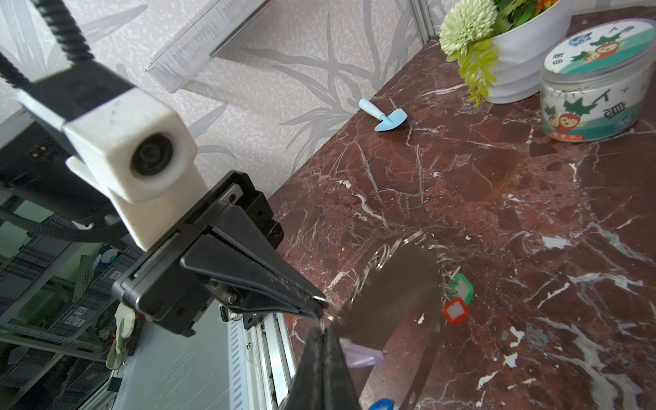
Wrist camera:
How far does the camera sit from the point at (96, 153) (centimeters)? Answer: 7.7 centimeters
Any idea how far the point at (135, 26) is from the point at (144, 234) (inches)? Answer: 24.4 inches
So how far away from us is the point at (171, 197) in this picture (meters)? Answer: 0.131 meters
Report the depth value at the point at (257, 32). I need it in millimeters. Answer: 583 millimeters
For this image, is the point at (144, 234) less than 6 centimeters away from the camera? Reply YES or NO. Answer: NO
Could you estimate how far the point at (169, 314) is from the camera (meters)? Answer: 0.136 meters
